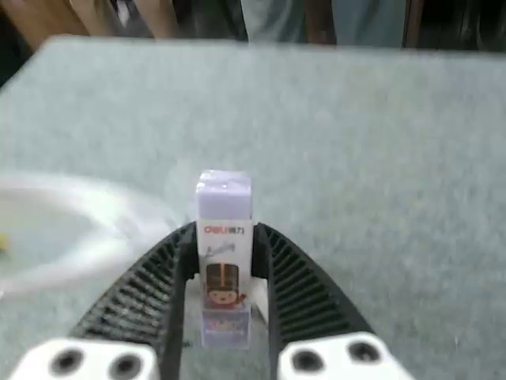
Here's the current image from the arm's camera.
> Which is farther away in this picture, the pouch or the stationery block?
The pouch
> Quick check: width of the stationery block (metres)?
Around 0.019 metres
